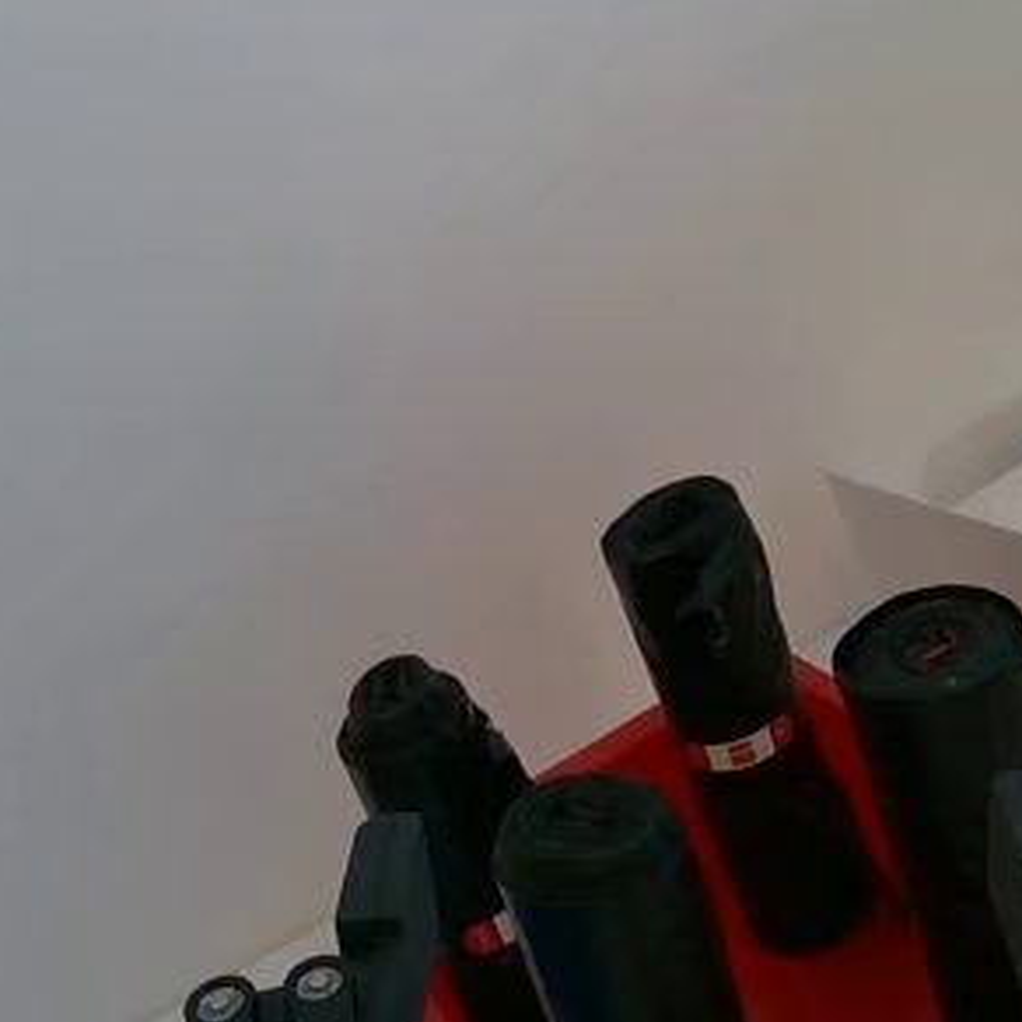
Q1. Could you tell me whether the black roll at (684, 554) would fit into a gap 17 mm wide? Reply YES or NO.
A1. NO

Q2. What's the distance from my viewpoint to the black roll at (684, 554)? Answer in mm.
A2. 393

